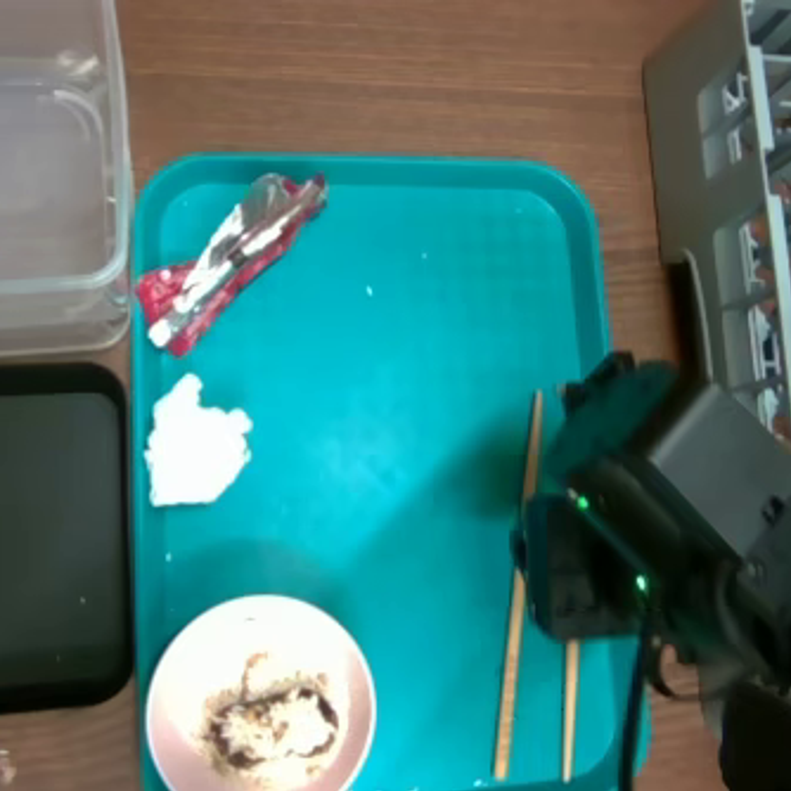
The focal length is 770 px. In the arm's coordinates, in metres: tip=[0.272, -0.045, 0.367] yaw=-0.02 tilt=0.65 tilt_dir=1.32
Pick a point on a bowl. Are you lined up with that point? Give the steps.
Bowl: pixel (259, 624)
Spot straight below the gripper: (249, 596)
Gap right in the image ≈ 0.007 m
Gap up in the image ≈ -0.016 m
Image right, in the arm's axes = (cos(yaw), sin(yaw)) = (cos(-0.02), sin(-0.02)) = (1.000, -0.020)
Image up, in the arm's axes = (-sin(yaw), cos(yaw)) = (0.020, 1.000)
Move = gap right * image right + gap up * image up = 0.007 * (1.000, -0.020) + (-0.016) * (0.020, 1.000) = (0.007, -0.016) m
Goal = tip + move = (0.272, -0.045) + (0.007, -0.016) = (0.279, -0.061) m
Length of the move = sqrt(0.007^2 + (-0.016)^2) = 0.017 m
Lined up (within 0.02 m)? 0.017 < 0.02, so yes
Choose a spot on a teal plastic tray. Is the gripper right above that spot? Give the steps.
Teal plastic tray: pixel (422, 311)
Spot straight below the gripper: (249, 596)
Gap right in the image ≈ 0.106 m
Gap up in the image ≈ 0.182 m
Image right, in the arm's axes = (cos(yaw), sin(yaw)) = (cos(-0.02), sin(-0.02)) = (1.000, -0.020)
Image up, in the arm's axes = (-sin(yaw), cos(yaw)) = (0.020, 1.000)
Move = gap right * image right + gap up * image up = 0.106 * (1.000, -0.020) + 0.182 * (0.020, 1.000) = (0.110, 0.180) m
Goal = tip + move = (0.272, -0.045) + (0.110, 0.180) = (0.382, 0.135) m
Length of the move = sqrt(0.110^2 + 0.180^2) = 0.211 m
Lined up (within 0.02 m)? 0.211 >= 0.02, so no
